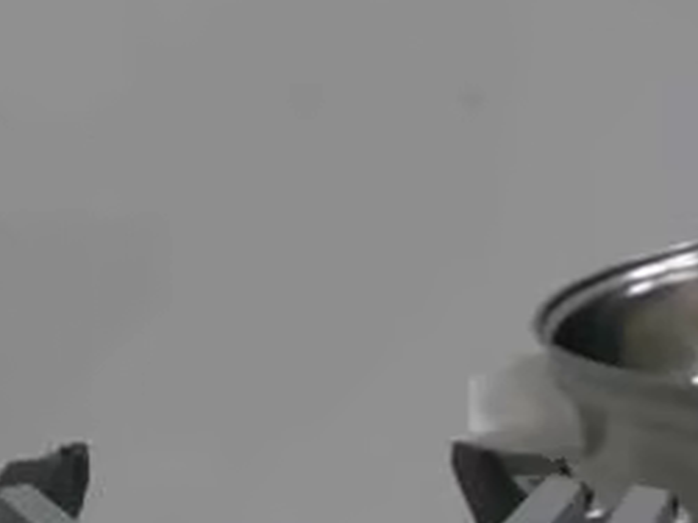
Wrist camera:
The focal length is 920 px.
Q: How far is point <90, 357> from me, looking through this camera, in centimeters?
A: Approximately 68.3 cm
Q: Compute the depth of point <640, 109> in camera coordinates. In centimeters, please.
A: Approximately 69.4 cm
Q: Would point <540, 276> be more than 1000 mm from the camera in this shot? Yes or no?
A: No
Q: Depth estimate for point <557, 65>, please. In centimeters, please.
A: Approximately 68.4 cm
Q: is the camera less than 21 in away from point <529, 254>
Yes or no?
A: No
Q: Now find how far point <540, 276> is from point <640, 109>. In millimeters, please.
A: Approximately 140 mm
